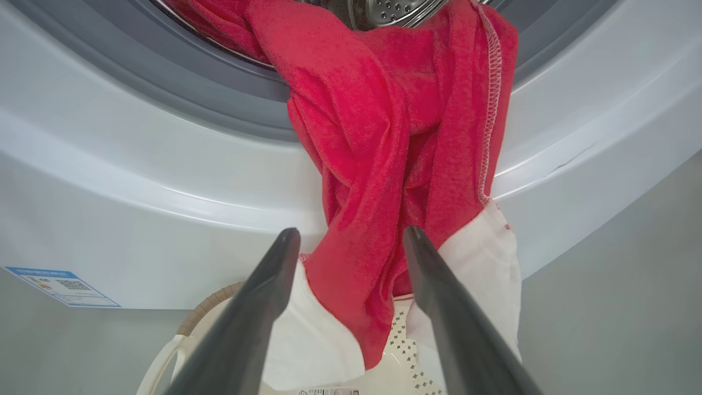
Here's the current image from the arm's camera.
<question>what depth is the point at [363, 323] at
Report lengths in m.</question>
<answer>~0.179 m.</answer>
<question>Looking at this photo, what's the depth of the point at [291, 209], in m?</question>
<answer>~0.218 m.</answer>
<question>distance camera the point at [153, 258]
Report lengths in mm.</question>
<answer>~247 mm.</answer>
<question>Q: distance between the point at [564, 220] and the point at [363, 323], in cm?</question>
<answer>~18.8 cm.</answer>
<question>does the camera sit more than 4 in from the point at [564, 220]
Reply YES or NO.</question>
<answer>YES.</answer>
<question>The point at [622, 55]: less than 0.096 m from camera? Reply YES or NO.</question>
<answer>NO.</answer>
